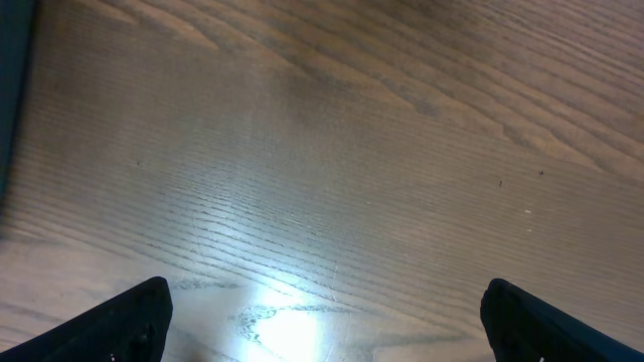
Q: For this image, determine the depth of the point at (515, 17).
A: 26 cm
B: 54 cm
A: A
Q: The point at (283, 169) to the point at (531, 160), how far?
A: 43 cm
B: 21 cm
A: B
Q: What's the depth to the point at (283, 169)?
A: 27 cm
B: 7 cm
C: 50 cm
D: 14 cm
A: A
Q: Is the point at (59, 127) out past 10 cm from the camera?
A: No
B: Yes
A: B
